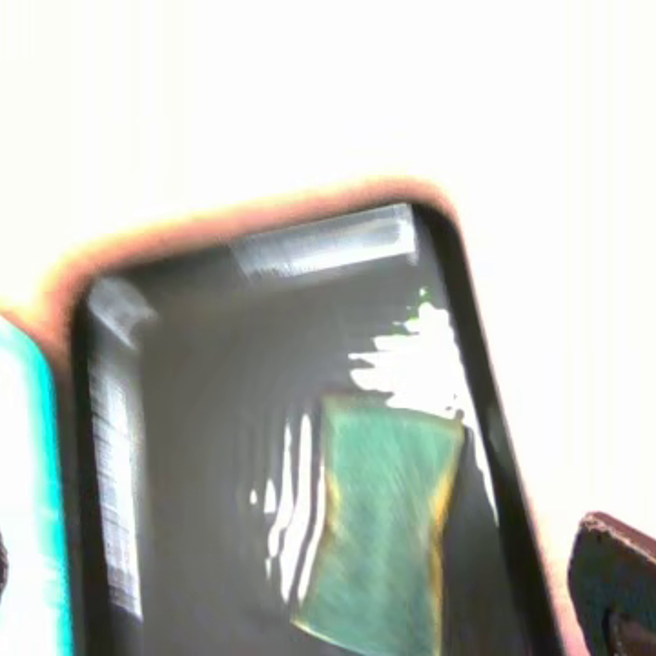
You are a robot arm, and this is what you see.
### Lateral shift needed to align the end effector with the glossy black tray at (201, 367) in cm? Number only. Use signs: + is right.
-4.3

### The glossy black tray at (201, 367): how far in front of the fingers, along the direction the hand points in cm? Number only.
19.2

